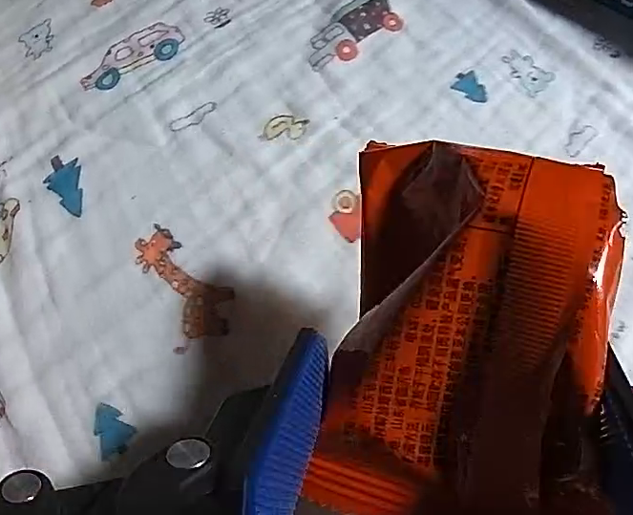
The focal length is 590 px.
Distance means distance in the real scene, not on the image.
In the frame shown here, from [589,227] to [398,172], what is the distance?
1.97 inches

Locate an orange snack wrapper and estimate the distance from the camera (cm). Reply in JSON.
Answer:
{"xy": [487, 310], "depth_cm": 10.3}

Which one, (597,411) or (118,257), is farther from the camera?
(118,257)

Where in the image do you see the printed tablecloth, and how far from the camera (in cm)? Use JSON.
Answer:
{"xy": [162, 118], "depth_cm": 24.1}

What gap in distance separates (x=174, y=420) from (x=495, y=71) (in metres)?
0.197

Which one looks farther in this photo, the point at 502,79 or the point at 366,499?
the point at 502,79

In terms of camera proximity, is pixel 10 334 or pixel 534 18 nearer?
pixel 10 334

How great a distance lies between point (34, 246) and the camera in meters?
0.215

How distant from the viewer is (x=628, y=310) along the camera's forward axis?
191 mm

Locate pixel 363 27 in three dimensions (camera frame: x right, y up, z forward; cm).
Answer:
(1.9, 10.7, 25.9)

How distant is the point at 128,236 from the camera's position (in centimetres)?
21.6

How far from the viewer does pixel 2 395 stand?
18.8 cm

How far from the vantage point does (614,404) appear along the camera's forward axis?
88 mm

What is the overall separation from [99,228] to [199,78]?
3.21 inches

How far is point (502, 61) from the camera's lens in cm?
25.0

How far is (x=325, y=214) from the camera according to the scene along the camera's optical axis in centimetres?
21.7

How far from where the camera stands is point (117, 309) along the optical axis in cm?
20.2

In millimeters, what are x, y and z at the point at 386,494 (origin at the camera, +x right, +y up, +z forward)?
(12, -47, 109)

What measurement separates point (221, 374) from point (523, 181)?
122 mm
